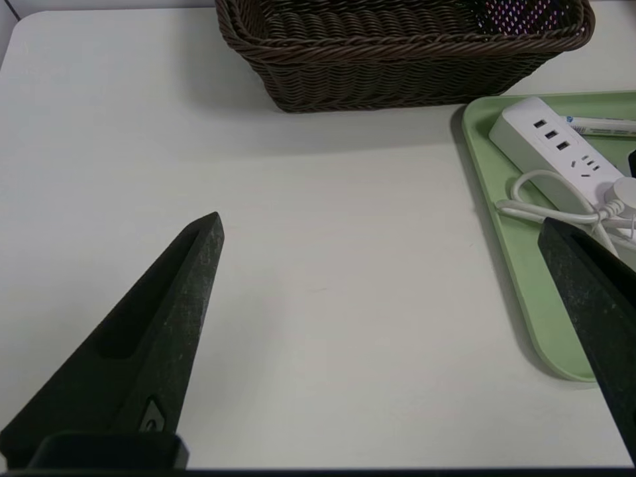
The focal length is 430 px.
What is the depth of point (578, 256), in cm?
10.5
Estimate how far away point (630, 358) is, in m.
0.085
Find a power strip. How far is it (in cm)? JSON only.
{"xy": [534, 136], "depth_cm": 36.1}
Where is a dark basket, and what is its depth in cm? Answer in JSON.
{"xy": [339, 53], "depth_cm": 30.0}
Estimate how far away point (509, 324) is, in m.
0.317
